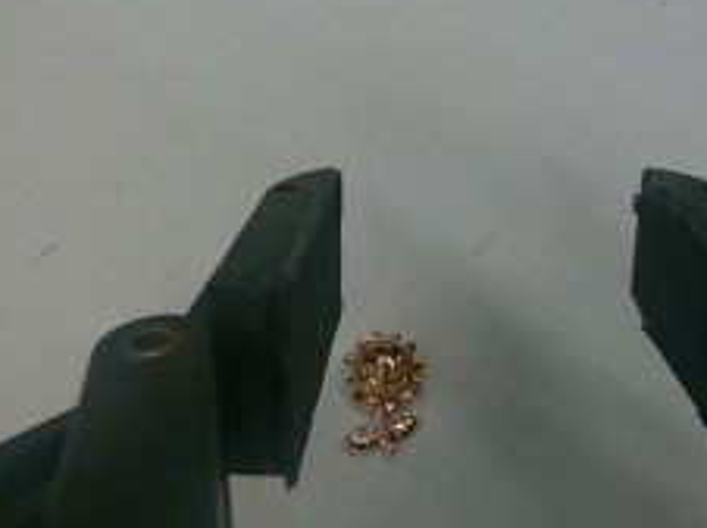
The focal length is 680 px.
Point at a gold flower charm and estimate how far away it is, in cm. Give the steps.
Pixel: (386, 388)
Edge pixels: (373, 447), (387, 335)
Size in the image = sqrt((387 - 373)^2 + (447 - 335)^2) = 113 px
Real size ≈ 2.0 cm
Distance from the camera = focal length * real size / size in the image = 680 * 2.0 / 113 = 12.0 cm
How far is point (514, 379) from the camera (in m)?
0.129
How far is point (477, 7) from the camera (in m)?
0.171
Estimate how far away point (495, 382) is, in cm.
12.8
